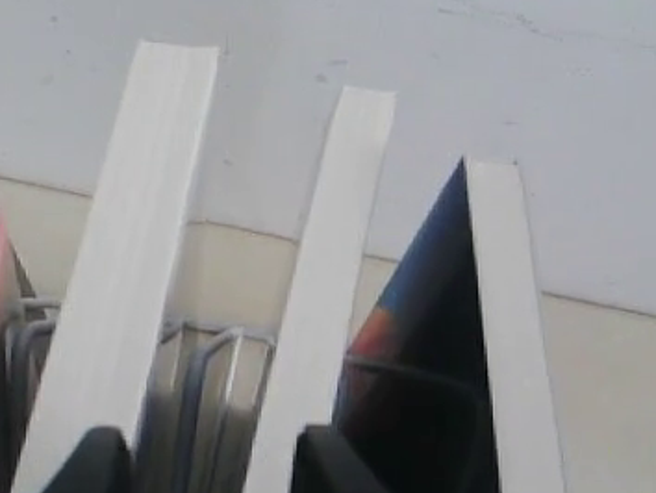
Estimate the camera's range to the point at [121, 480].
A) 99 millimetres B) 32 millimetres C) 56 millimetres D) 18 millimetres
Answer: A) 99 millimetres
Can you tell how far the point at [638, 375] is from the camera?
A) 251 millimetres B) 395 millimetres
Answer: B) 395 millimetres
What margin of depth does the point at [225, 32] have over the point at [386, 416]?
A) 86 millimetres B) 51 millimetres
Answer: A) 86 millimetres
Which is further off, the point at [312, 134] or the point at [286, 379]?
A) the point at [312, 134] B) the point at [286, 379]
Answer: A) the point at [312, 134]
